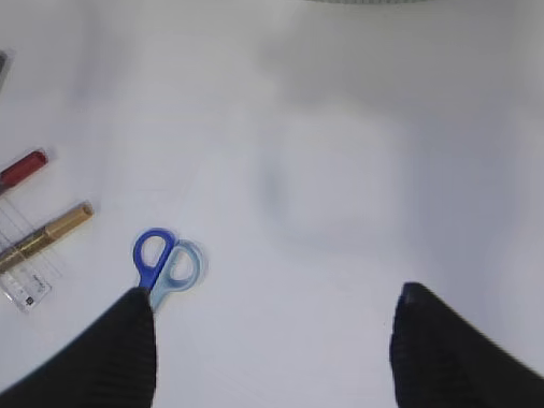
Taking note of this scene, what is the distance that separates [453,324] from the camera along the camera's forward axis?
3.83 inches

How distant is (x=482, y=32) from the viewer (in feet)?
1.132

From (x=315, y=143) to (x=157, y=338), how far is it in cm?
18.3

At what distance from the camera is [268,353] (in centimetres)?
37.5

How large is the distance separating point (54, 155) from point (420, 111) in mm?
272

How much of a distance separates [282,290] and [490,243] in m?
0.143

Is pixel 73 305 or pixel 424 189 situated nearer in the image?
pixel 424 189

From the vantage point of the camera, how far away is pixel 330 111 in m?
0.364

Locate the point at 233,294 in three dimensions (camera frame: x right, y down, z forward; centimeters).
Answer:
(-2.7, 6.5, 37.9)

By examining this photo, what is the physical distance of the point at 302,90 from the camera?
0.367 meters

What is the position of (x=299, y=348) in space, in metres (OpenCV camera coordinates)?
(0.019, 0.101, 0.371)

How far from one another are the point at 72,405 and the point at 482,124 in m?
0.327

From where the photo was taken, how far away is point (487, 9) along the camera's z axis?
13.55 inches

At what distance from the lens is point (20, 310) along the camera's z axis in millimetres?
407

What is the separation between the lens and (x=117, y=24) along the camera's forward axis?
39.2cm

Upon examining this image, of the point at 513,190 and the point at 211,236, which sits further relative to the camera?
the point at 211,236

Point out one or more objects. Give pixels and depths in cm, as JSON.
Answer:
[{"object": "blue scissors", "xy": [166, 262], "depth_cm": 38.2}, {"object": "glue pens", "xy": [24, 251], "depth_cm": 39.8}]
